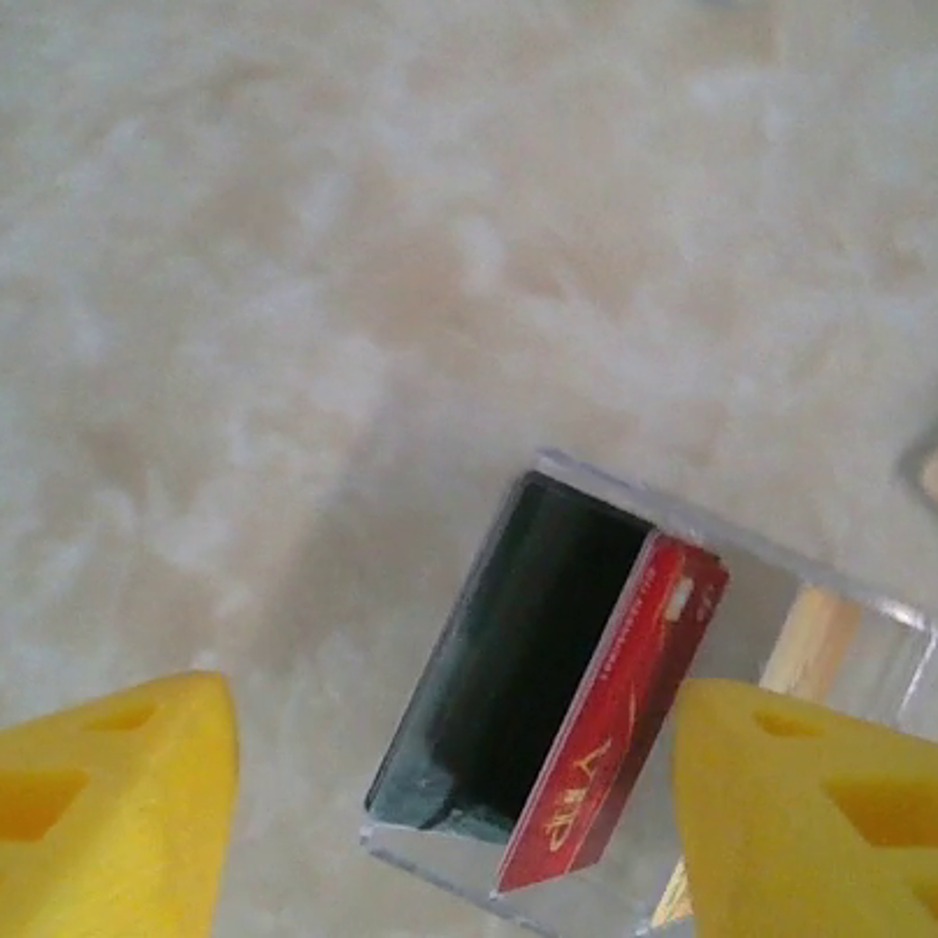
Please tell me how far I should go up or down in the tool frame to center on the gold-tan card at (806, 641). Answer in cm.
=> It's 7.2 cm down in the gripper's frame.
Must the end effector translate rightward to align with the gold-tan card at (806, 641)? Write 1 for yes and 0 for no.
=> 1
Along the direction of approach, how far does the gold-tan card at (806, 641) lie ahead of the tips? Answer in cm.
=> Around 9.3 cm forward.
